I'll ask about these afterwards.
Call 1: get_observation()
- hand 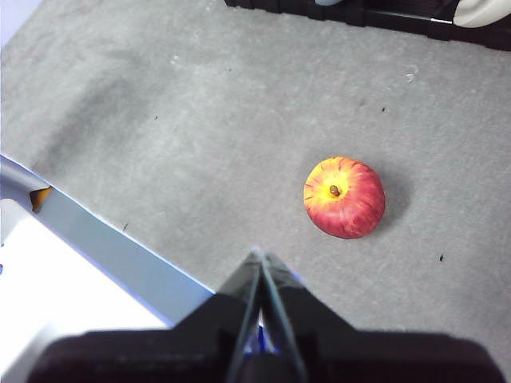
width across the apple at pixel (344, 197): 68 mm
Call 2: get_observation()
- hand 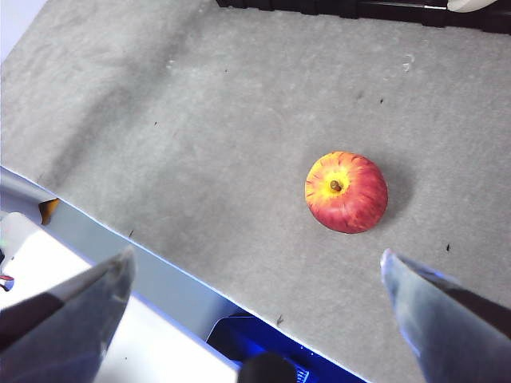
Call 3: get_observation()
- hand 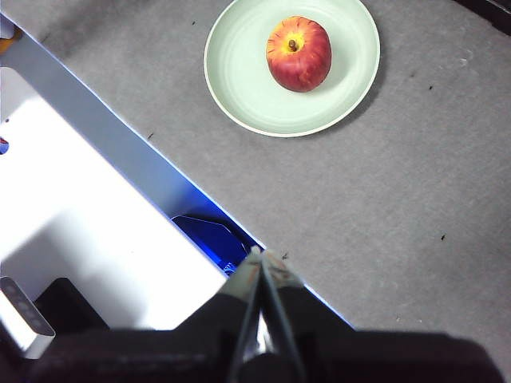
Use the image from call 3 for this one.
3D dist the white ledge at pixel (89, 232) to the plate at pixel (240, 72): 261 mm
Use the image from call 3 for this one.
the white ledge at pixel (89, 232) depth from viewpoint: 420 mm
